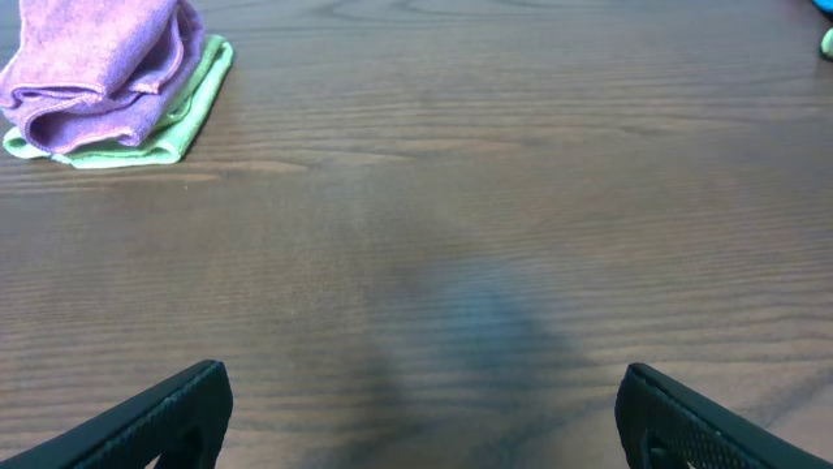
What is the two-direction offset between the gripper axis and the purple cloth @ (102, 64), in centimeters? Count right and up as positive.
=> (-19.7, 5.3)
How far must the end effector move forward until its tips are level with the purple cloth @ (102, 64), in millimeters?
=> 209
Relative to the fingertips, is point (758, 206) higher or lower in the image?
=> higher
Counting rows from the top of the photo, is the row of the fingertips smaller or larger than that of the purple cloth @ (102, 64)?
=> larger
